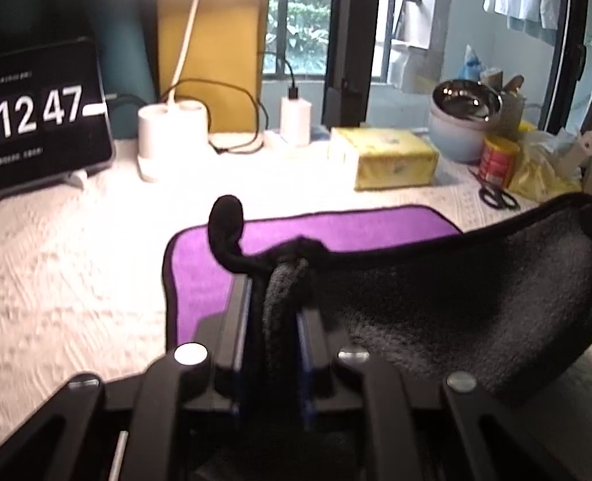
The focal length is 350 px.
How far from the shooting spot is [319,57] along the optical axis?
97.13 inches

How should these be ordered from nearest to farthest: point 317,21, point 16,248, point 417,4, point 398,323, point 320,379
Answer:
point 320,379 < point 398,323 < point 16,248 < point 417,4 < point 317,21

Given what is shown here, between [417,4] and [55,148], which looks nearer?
[55,148]

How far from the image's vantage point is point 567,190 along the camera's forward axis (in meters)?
0.397

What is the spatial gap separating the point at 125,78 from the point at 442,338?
1.532 ft

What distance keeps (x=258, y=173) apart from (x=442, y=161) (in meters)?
0.299

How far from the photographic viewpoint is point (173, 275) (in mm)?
274

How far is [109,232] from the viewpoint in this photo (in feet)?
1.012

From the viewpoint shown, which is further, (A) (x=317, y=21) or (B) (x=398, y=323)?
(A) (x=317, y=21)

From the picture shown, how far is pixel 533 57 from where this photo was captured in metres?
1.604

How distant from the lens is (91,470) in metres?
0.049

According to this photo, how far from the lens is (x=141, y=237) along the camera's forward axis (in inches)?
12.21

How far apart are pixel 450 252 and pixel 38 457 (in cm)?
16.1

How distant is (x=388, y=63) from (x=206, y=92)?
85.23 inches

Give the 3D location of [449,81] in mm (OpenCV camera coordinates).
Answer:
(266, -259, 510)

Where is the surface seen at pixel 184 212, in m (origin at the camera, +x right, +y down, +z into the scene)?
(-0.116, -0.028, 0.352)

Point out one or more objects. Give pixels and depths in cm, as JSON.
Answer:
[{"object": "lit desk lamp", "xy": [173, 139], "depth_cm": 41.2}, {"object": "towel", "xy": [472, 289], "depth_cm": 13.8}, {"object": "tablet clock", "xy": [21, 125], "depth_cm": 31.6}]

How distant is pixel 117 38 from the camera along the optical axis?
35.5cm
